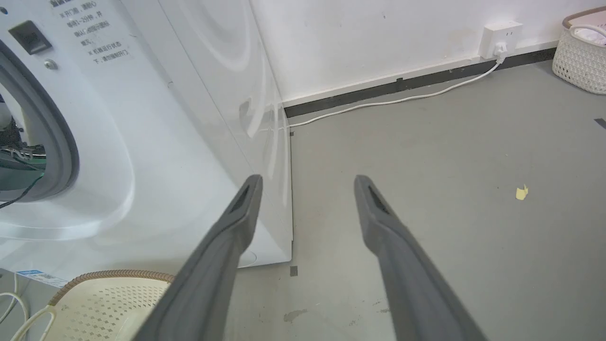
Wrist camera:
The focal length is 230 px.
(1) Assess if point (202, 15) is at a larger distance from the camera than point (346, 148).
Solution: Nope
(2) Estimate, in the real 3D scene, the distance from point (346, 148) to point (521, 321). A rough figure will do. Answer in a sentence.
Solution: From point (346, 148) to point (521, 321) it is 49 centimetres.
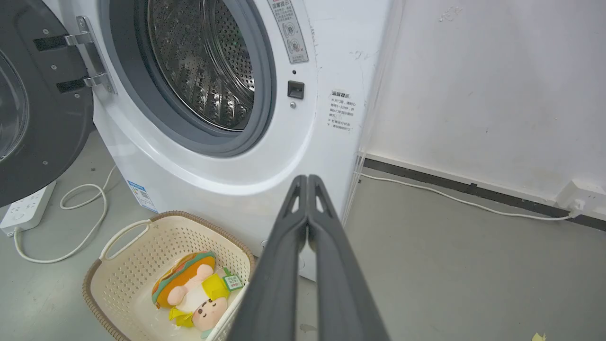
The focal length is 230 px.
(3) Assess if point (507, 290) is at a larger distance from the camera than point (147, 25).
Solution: Yep
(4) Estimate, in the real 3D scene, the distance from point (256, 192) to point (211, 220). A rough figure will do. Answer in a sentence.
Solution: From point (256, 192) to point (211, 220) it is 21 centimetres.
